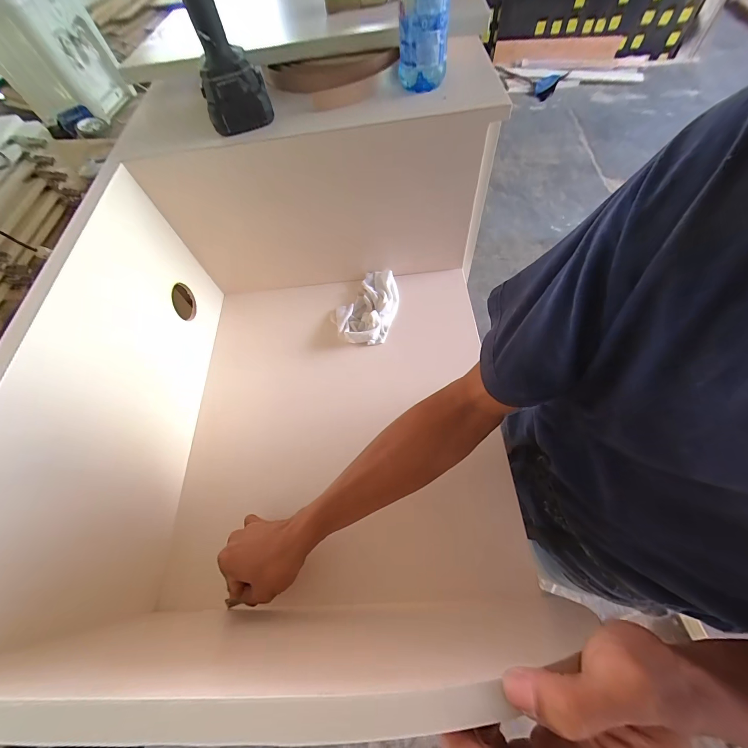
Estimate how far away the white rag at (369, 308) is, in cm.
61.5
